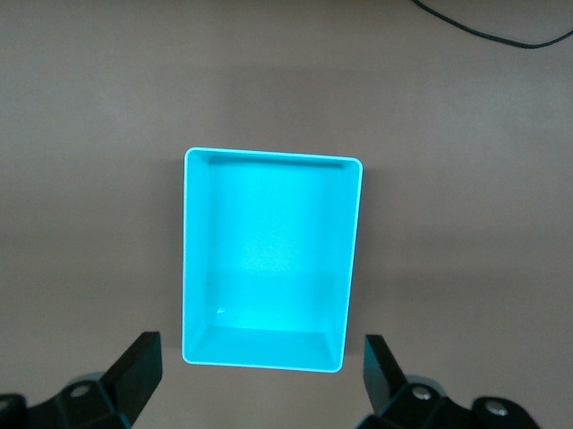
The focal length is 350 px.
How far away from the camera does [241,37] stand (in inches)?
19.97

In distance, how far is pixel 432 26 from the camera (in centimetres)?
50.2

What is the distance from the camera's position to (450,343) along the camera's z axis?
576 mm

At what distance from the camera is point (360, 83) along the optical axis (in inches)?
20.27

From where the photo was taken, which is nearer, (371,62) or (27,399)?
(371,62)

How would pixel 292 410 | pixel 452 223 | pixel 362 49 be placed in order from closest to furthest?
pixel 362 49
pixel 452 223
pixel 292 410

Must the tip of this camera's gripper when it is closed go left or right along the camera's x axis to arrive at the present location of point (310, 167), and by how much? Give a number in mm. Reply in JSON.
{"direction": "right", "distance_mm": 44}

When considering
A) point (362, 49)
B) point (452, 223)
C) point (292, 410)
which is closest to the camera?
point (362, 49)

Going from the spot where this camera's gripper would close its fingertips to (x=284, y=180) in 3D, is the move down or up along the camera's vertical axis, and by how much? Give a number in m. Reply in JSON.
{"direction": "up", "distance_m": 0.115}

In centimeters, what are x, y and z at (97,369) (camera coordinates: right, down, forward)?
(-33.0, 26.6, 59.2)

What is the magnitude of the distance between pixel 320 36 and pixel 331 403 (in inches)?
23.51

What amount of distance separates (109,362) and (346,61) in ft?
2.054

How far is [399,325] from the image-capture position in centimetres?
57.3

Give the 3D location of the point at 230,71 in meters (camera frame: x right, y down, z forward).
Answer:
(-0.087, -0.215, 0.515)

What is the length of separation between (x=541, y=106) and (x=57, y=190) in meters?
0.758

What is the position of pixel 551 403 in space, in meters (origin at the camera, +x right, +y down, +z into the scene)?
(0.451, 0.322, 0.590)

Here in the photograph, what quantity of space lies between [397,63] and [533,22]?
0.201 m

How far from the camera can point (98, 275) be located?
566mm

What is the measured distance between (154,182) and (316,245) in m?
0.273

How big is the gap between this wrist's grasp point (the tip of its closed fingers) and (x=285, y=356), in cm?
37.7

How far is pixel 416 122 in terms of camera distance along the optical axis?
20.58 inches

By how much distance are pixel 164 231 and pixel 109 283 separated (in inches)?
5.17

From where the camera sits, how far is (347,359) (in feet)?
1.913

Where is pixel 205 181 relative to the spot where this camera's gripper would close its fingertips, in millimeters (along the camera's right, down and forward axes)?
(-114, -111, 354)

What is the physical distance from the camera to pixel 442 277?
559 millimetres

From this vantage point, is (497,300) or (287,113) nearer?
(287,113)

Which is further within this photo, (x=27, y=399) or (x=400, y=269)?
(x=27, y=399)
